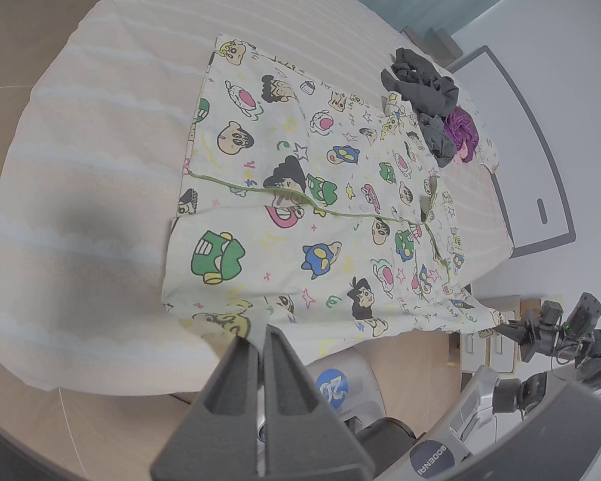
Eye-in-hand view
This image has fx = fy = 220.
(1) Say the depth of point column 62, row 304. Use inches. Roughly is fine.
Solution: 4 in
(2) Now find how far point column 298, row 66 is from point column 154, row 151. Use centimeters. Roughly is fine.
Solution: 30 cm
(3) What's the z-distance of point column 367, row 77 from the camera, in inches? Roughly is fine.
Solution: 18 in
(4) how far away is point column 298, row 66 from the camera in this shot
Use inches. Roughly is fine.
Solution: 13 in
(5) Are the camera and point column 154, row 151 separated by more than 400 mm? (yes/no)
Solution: no
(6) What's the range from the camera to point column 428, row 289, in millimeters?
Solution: 375 mm
